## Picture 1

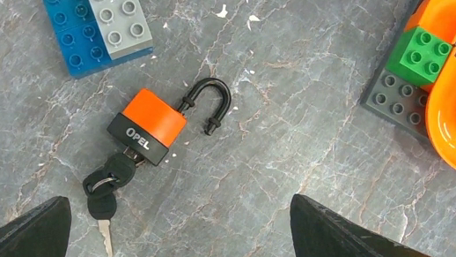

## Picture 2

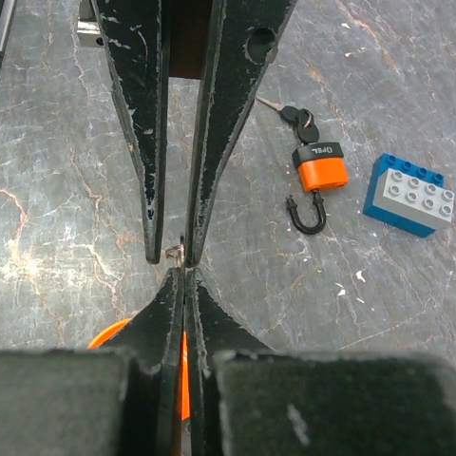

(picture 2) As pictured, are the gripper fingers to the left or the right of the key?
left
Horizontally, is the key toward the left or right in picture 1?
left
